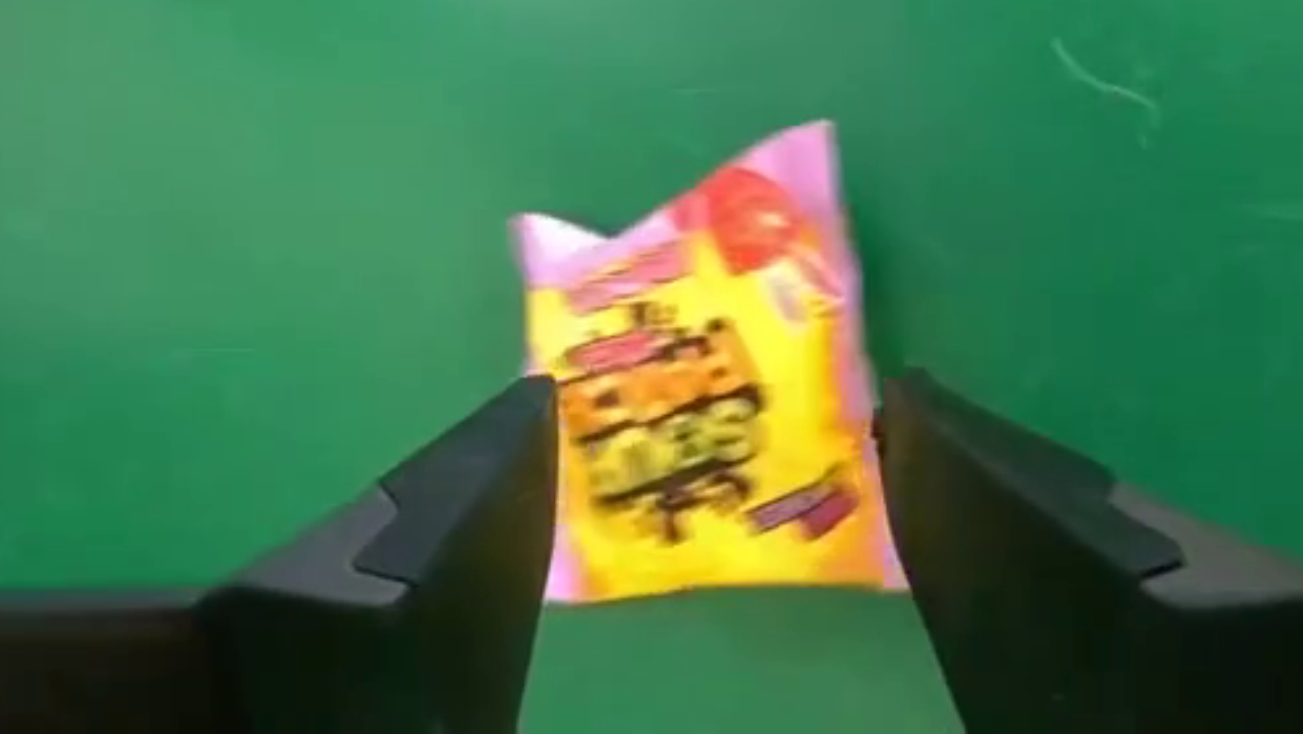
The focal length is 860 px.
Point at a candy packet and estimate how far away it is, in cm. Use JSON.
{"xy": [693, 313], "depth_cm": 14.3}
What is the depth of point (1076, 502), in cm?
7.0
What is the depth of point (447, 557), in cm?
6.1
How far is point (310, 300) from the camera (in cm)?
21.5
